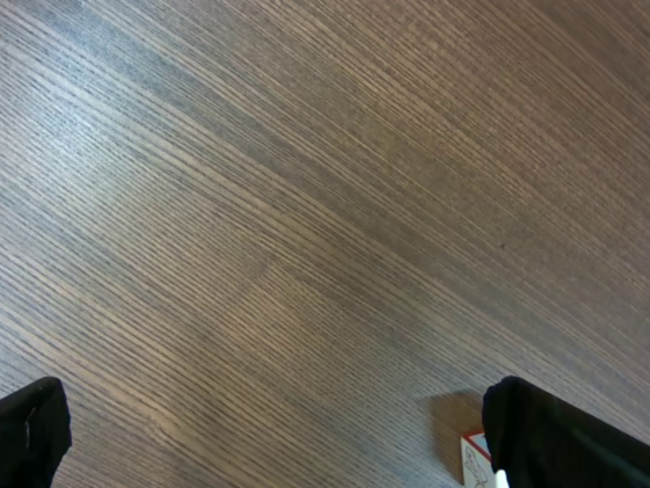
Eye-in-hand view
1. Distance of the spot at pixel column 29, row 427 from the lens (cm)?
7.6 centimeters
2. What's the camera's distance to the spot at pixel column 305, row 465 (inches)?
8.4 inches
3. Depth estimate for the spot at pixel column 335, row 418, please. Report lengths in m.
0.216 meters
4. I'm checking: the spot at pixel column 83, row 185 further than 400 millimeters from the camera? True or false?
false
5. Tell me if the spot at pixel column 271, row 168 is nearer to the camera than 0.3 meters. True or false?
true
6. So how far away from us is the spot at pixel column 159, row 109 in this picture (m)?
0.187 meters
